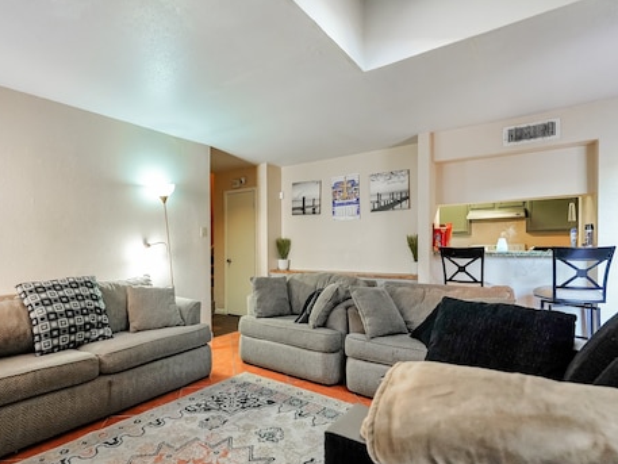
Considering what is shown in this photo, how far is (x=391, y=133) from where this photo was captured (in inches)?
173

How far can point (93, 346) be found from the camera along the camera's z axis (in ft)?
7.40

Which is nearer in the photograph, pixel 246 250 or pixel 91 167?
pixel 91 167

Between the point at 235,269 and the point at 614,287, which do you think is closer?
the point at 614,287

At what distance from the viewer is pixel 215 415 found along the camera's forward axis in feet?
7.30

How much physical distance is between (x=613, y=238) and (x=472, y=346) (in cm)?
260

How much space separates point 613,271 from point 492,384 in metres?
3.51

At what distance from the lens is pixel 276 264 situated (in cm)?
571

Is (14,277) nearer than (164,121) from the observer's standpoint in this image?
Yes

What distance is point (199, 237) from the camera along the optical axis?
4358 mm

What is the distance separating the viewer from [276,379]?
2.96 metres

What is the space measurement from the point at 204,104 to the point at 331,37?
1401 millimetres

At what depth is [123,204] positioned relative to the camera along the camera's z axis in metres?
3.49

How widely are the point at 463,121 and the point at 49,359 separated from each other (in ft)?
14.0

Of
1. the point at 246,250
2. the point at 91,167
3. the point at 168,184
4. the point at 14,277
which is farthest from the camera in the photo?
the point at 246,250

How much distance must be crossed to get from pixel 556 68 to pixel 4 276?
4.49 m

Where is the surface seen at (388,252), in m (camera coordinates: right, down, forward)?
(1.03, 0.29, 4.99)

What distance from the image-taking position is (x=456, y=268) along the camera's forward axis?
431 cm

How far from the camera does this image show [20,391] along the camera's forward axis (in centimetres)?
171

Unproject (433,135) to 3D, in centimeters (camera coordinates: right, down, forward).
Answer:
(139, -110, 443)

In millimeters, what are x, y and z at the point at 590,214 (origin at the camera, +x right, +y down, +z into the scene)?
(2734, -155, 3961)

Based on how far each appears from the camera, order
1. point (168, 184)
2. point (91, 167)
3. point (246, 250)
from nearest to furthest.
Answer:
1. point (91, 167)
2. point (168, 184)
3. point (246, 250)

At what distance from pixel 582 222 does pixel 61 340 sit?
5086 millimetres
